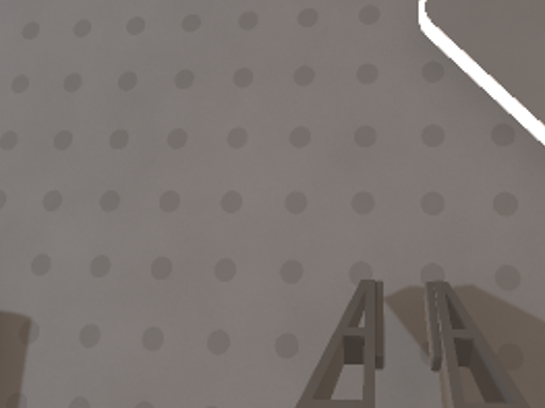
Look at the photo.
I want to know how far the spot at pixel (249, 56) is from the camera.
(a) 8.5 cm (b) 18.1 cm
(b) 18.1 cm
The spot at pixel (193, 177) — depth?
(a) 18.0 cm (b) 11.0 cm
(a) 18.0 cm
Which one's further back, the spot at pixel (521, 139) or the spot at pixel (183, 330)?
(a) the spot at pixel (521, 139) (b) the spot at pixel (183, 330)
(b) the spot at pixel (183, 330)
